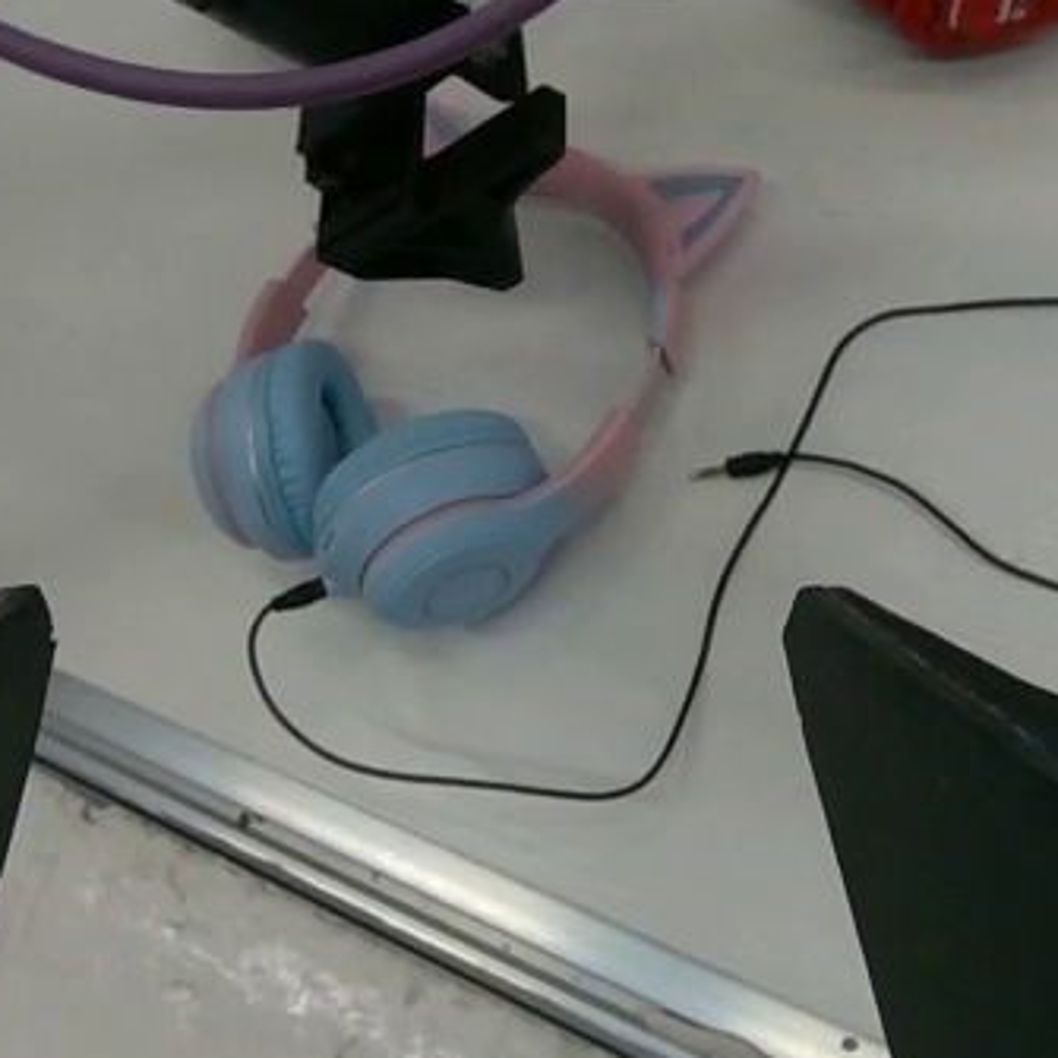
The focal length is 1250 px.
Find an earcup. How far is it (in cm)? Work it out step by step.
Location: (276, 427)
Edges: (224, 533), (328, 349)
Apparent size = √((328 - 224)² + (533 - 349)²) = 211 px
Actual size ≈ 8.1 cm
Distance = focal length × actual size / apparent size = 1250 × 8.1 / 211 = 48.0 cm
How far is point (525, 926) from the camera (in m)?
0.432
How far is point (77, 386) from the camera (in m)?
0.601
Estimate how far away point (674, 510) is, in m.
0.460
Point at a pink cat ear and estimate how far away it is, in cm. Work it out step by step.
Location: (705, 200)
Edges: (677, 225), (754, 197)
Apparent size = √((754 - 677)² + (225 - 197)²) = 82 px
Actual size ≈ 3.0 cm
Distance = focal length × actual size / apparent size = 1250 × 3.0 / 82 = 45.7 cm
